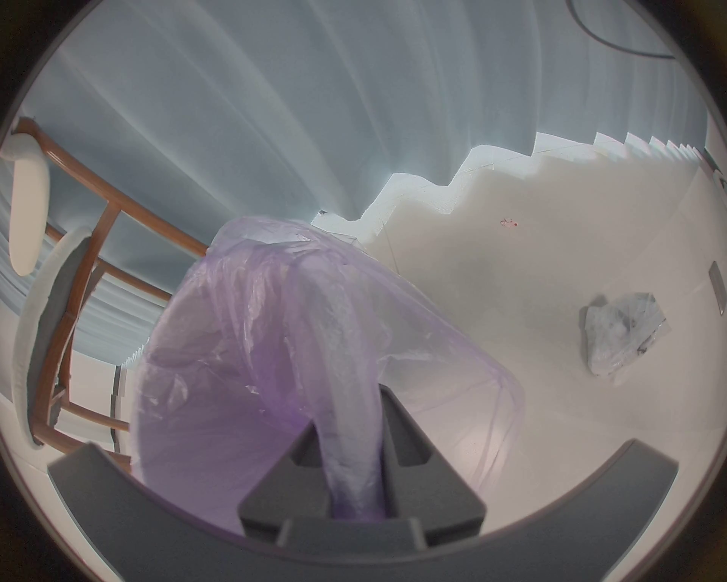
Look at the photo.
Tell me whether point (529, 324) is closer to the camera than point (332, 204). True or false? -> True
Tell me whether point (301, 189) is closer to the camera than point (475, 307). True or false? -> False
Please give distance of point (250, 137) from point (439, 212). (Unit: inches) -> 15 inches
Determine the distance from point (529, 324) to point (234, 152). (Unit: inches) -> 22 inches
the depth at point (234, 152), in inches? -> 11 inches
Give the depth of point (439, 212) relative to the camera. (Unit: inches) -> 14 inches
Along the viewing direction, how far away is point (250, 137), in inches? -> 11 inches
